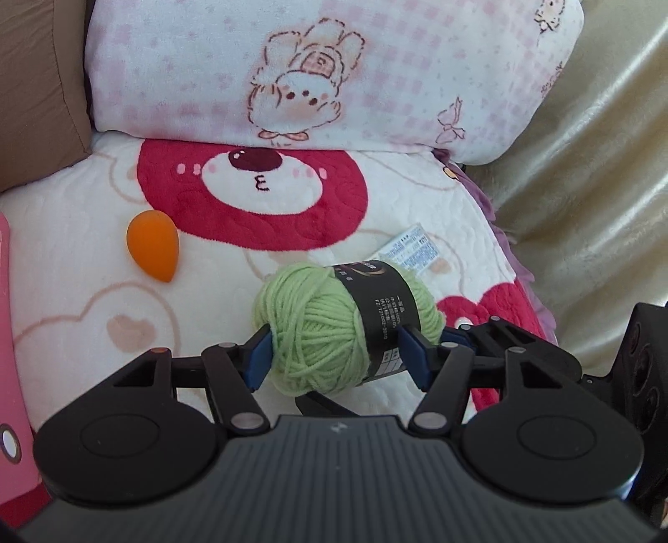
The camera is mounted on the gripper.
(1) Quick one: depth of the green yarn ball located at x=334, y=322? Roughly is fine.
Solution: 0.14 metres or so.
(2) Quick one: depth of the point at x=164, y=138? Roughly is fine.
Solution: 0.24 metres or so.
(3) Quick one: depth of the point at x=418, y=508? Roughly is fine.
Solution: 0.04 metres or so.
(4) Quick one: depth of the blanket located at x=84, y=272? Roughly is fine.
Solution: 0.17 metres or so.
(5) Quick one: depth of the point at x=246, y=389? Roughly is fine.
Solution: 0.07 metres or so.
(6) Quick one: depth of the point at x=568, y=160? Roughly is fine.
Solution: 0.52 metres or so.
